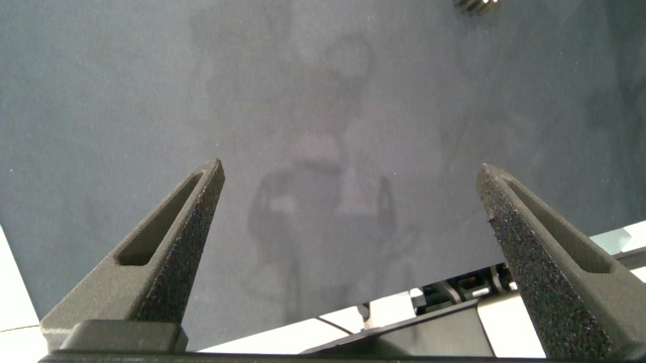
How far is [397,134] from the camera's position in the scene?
0.981 ft

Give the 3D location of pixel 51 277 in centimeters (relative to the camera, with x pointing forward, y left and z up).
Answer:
(29.1, 24.3, -8.7)

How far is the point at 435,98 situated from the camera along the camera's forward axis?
0.30 m

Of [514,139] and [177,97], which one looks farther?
[514,139]

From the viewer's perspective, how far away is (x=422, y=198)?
30.5 cm

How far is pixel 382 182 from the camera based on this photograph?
0.30 meters

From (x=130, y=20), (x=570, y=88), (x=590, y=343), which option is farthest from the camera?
(x=570, y=88)

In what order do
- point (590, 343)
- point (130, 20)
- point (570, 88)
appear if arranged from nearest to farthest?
point (590, 343)
point (130, 20)
point (570, 88)

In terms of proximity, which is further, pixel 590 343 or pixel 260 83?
pixel 260 83

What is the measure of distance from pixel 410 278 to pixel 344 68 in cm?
20.5

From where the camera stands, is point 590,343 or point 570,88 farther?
point 570,88

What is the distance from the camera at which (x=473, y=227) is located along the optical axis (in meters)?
0.31

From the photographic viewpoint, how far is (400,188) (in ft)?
0.99

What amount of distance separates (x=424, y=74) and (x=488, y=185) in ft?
0.67

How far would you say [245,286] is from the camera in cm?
30.3

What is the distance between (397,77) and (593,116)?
193mm

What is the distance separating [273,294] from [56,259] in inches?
7.72

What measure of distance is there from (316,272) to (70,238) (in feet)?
0.73

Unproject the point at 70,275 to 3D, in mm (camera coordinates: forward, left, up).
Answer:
(292, 227, -85)

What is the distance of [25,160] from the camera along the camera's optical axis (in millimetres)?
282

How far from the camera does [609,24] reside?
0.986 ft

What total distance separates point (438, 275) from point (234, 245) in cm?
19.5

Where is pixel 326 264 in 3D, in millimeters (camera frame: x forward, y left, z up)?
(306, -3, -78)
